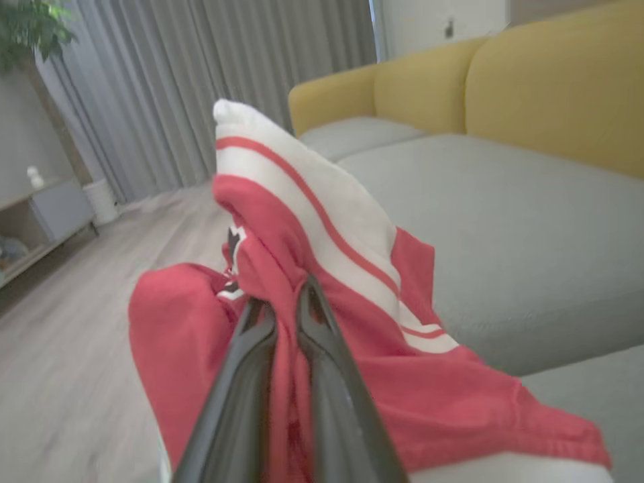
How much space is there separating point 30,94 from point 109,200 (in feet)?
3.358

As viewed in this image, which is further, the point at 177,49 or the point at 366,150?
the point at 177,49

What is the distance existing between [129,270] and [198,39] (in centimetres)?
233.0

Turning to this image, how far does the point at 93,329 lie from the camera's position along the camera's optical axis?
1230 mm

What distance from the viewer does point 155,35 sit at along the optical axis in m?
2.828

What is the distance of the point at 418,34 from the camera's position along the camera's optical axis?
228.9 cm

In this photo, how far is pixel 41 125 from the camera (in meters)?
2.441

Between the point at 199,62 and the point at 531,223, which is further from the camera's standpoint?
the point at 199,62

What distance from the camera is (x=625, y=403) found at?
0.286 metres

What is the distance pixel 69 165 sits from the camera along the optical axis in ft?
8.714

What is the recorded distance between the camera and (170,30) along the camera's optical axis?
283.6 cm

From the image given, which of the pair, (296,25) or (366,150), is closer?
(366,150)

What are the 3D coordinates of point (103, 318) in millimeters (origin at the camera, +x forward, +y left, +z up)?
(1284, 929, -329)

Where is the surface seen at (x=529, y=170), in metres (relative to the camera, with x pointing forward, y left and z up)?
(0.831, -0.490, 0.167)

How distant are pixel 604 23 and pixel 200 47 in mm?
3027

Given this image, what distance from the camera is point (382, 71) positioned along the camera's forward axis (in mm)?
2274

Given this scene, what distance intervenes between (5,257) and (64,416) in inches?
57.83
